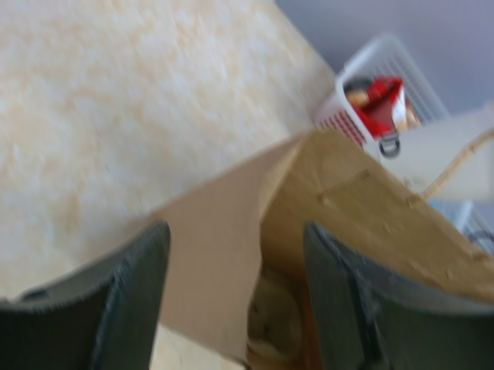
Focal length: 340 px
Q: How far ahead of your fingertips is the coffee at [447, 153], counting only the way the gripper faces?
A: approximately 124 millimeters
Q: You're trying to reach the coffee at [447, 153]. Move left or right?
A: right
